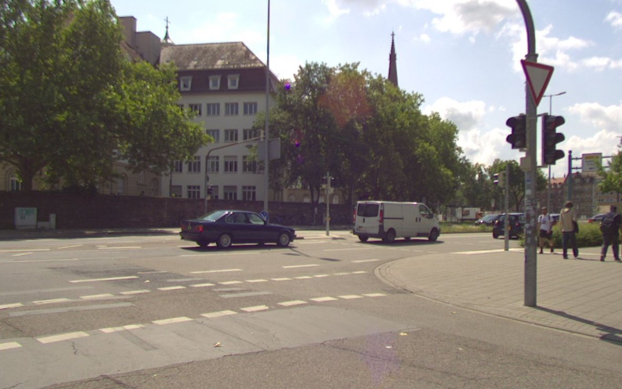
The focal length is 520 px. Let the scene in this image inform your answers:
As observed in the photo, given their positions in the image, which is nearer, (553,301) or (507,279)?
(553,301)

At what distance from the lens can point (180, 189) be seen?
62402 millimetres

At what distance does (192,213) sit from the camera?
41.9 metres

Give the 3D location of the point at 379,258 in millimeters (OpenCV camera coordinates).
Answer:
(2726, 2472, 20578)

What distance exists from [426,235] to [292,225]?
1017 inches

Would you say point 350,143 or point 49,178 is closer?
point 49,178

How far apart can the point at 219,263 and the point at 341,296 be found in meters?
6.74

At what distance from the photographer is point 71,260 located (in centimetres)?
1575

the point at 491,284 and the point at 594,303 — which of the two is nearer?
the point at 594,303

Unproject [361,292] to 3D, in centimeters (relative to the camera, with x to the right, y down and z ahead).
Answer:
(111, 209, 1142)

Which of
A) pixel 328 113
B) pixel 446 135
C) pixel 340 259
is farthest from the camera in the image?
pixel 446 135

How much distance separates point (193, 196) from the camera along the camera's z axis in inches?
2455

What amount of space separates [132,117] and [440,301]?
1081 inches

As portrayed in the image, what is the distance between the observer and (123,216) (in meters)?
37.2

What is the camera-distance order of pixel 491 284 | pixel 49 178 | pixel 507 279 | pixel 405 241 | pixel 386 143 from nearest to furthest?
pixel 491 284
pixel 507 279
pixel 405 241
pixel 49 178
pixel 386 143

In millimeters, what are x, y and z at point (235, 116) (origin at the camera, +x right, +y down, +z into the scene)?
(-9105, -9122, 62033)

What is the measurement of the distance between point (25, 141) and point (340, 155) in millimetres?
29945

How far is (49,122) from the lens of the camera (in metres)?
29.5

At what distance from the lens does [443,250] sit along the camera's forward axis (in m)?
26.1

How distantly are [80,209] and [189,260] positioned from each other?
21.1 m

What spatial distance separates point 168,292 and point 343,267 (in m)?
7.68

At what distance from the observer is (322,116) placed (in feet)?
195

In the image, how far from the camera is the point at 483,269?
16.0 meters
